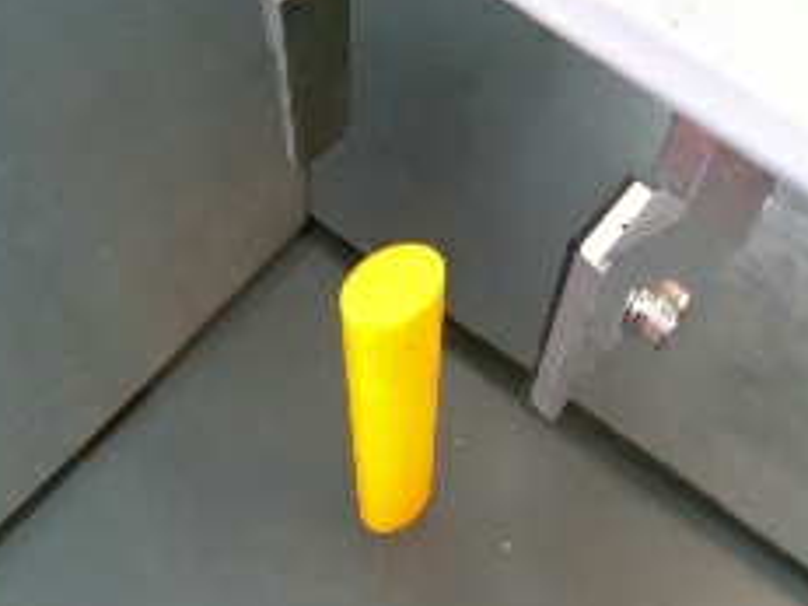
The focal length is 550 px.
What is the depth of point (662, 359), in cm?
23.7
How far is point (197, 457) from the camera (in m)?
0.26
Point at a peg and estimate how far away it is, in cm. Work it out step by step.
Position in the image: (393, 390)
Edges: (393, 246), (393, 530)
Size in pixels = 530 − 246 = 284 px
True size ≈ 10.0 cm
Depth = focal length × true size ÷ size in pixels = 550 × 10.0 ÷ 284 = 19.4 cm
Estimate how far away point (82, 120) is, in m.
0.26
